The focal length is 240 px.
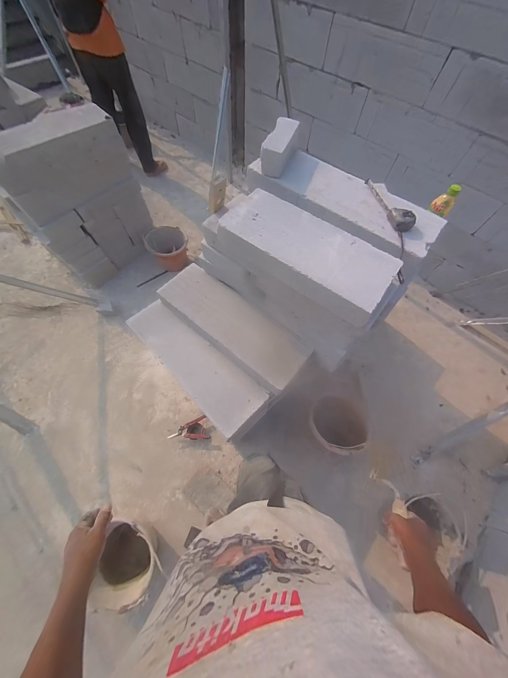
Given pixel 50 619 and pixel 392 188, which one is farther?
pixel 392 188

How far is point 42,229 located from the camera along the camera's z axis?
1.279 metres

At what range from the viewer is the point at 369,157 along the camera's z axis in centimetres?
153.1

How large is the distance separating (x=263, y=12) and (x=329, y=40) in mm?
530

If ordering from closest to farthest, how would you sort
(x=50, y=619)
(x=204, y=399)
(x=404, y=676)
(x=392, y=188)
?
(x=404, y=676)
(x=50, y=619)
(x=204, y=399)
(x=392, y=188)

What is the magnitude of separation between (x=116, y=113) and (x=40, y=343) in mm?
1870

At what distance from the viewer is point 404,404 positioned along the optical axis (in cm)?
141.9

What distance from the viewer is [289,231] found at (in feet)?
2.182

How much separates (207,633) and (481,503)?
1.651m

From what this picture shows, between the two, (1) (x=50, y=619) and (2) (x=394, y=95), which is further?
(2) (x=394, y=95)

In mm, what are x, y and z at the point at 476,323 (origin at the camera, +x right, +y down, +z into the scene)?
(1504, -106, 1615)

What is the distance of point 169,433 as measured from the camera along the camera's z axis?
124.8cm

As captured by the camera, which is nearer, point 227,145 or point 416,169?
point 416,169

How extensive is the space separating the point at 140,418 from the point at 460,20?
2.315 m

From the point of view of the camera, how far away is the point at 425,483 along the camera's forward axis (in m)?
1.179

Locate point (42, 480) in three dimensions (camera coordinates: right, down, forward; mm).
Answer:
(-1032, 688, 1167)

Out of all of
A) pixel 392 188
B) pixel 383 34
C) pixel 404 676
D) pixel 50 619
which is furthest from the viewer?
pixel 392 188

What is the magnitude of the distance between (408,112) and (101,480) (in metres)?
2.483

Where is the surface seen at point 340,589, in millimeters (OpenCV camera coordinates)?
(74, 213, 203)

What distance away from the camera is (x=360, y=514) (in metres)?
1.129

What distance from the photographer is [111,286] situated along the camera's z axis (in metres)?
1.600

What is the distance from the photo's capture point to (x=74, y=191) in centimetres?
127.2

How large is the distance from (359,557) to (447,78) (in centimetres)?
223.8
